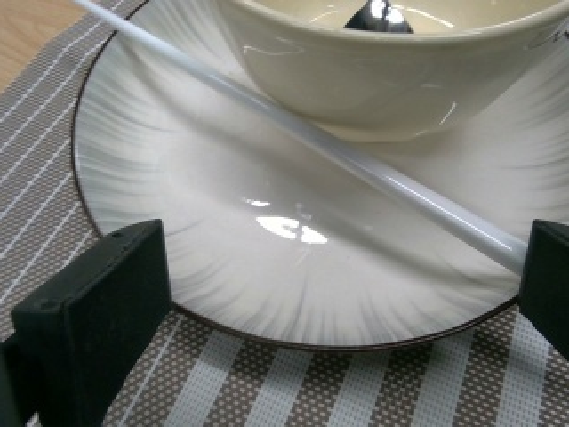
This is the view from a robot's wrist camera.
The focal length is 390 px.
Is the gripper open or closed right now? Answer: It looks open.
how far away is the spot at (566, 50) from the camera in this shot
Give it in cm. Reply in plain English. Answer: From where the picture was taken, the spot at (566, 50) is about 13.3 cm away.
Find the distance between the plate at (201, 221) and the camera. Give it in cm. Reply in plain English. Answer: From where the picture was taken, the plate at (201, 221) is about 14.0 cm away.
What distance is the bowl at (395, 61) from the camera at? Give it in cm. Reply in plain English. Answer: The camera sees the bowl at (395, 61) at a depth of 8.5 cm.
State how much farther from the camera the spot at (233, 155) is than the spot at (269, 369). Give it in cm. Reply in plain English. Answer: The distance from the camera to the spot at (233, 155) exceeds that to the spot at (269, 369) by 3.2 cm.
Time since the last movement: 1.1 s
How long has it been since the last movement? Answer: It has been 1.1 seconds since the last movement.
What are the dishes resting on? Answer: They are on a woven, striped grey-brown and white mat, with a bit of wood-coloured surface showing at the corner.
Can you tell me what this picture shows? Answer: Two dark gripper fingers reach over a pale, dark-rimmed plate that has a cream bowl with a shiny metal utensil in it and a long white stick lying across it.
